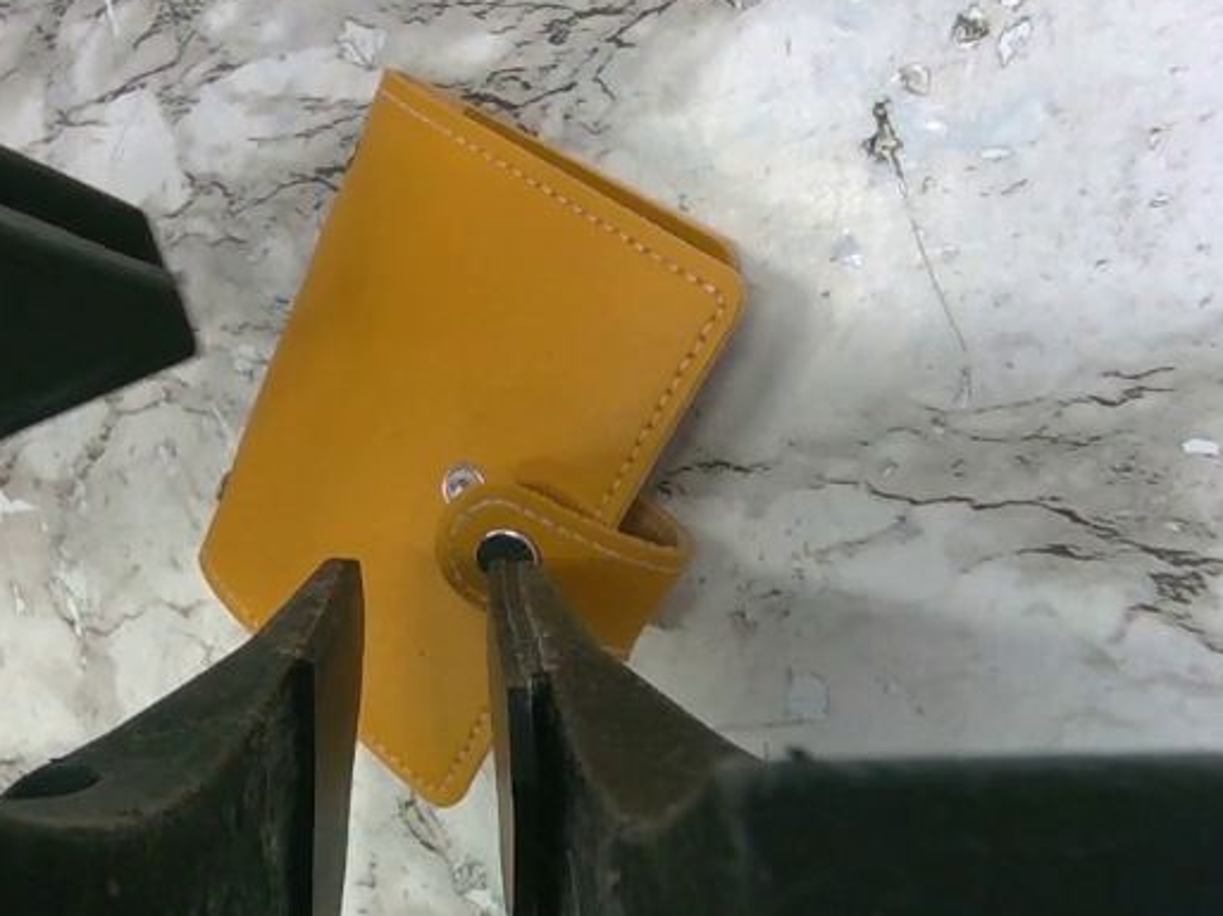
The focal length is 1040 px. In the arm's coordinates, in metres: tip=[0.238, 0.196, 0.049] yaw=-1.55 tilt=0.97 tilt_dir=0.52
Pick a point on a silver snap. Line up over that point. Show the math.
Silver snap: pixel (463, 475)
Spot straight below the gripper: (486, 565)
Offset right in the picture: about -0.008 m
Offset up in the picture: about 0.013 m
Picture right, in the arm's axes = (cos(yaw), sin(yaw)) = (cos(-1.55), sin(-1.55)) = (0.021, -1.000)
Picture up, in the arm's axes = (-sin(yaw), cos(yaw)) = (1.000, 0.021)
Move = offset right * picture right + offset up * picture up = -0.008 * (0.021, -1.000) + 0.013 * (1.000, 0.021) = (0.013, 0.008) m
Target = tip + move = (0.238, 0.196) + (0.013, 0.008) = (0.251, 0.204) m
Length of the move = sqrt(0.013^2 + 0.008^2) = 0.015 m
Lined up before moving (within 0.02 m)? 0.015 < 0.02, so yes
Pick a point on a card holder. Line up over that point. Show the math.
Card holder: pixel (520, 301)
Spot straight below the gripper: (486, 565)
Offset right in the picture: about 0.004 m
Offset up in the picture: about 0.041 m
Picture right, in the arm's axes = (cos(yaw), sin(yaw)) = (cos(-1.55), sin(-1.55)) = (0.021, -1.000)
Picture up, in the arm's axes = (-sin(yaw), cos(yaw)) = (1.000, 0.021)
Move = offset right * picture right + offset up * picture up = 0.004 * (0.021, -1.000) + 0.041 * (1.000, 0.021) = (0.041, -0.003) m
Target = tip + move = (0.238, 0.196) + (0.041, -0.003) = (0.279, 0.193) m
Length of the move = sqrt(0.041^2 + (-0.003)^2) = 0.041 m
Lined up before moving (within 0.02 m)? 0.041 >= 0.02, so no
